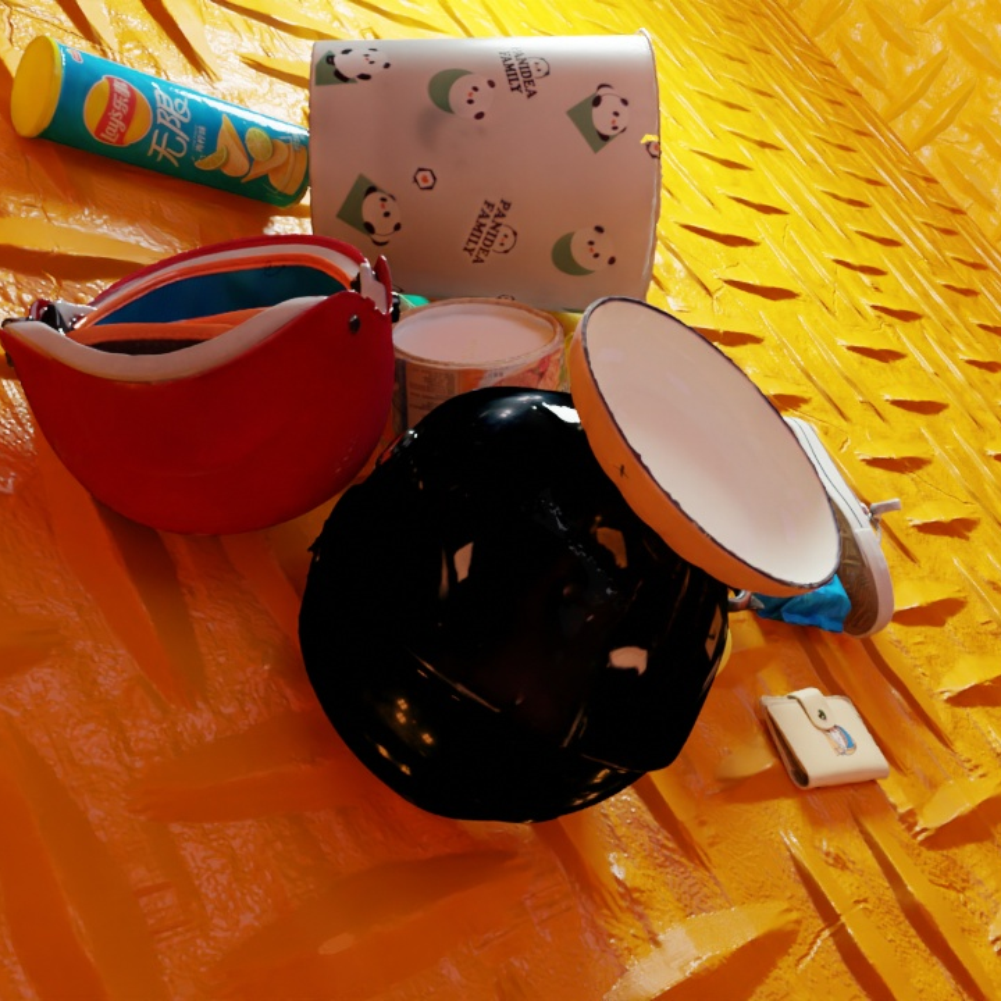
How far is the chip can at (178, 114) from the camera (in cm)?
96.5
